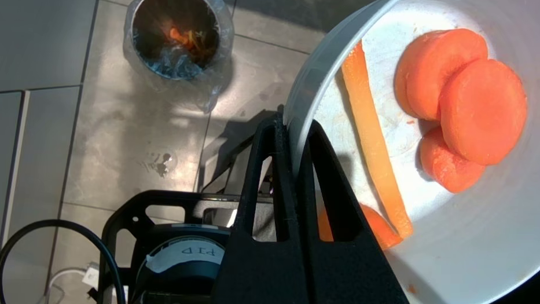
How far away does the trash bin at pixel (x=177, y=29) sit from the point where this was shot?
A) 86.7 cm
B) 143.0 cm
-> A
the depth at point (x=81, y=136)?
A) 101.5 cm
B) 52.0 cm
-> A
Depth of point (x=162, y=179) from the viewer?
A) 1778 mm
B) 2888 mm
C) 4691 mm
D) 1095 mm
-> D
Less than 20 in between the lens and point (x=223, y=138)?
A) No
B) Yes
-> A
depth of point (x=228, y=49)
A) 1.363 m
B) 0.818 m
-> B
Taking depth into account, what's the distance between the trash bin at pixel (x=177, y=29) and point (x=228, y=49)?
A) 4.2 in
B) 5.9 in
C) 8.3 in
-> B
